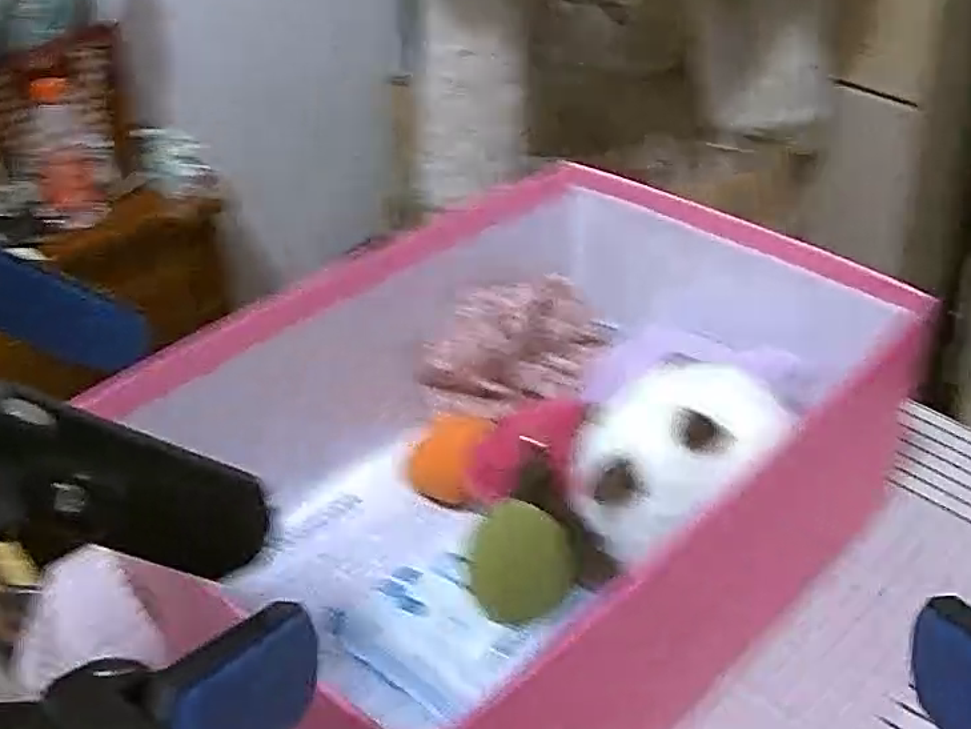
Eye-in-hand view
- the pink box @ (296, 388) depth value: 16 inches
- real distance the green ball @ (518, 551) to the pink box @ (296, 388): 5 inches
